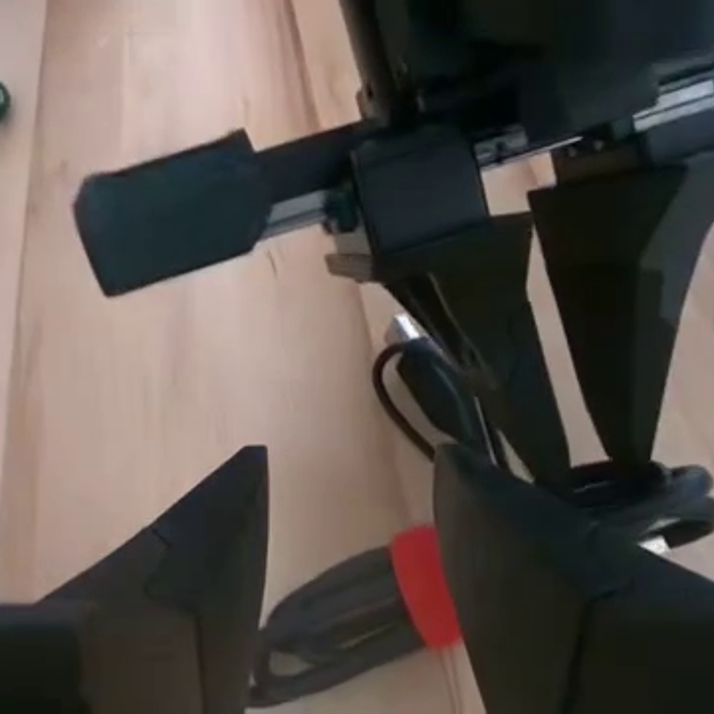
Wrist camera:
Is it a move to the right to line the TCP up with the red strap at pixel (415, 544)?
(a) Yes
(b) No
(a) Yes
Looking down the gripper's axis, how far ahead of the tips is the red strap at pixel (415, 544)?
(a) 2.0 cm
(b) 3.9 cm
(b) 3.9 cm
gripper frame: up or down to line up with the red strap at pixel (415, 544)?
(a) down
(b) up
(a) down
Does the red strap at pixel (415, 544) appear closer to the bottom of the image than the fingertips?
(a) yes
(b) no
(a) yes
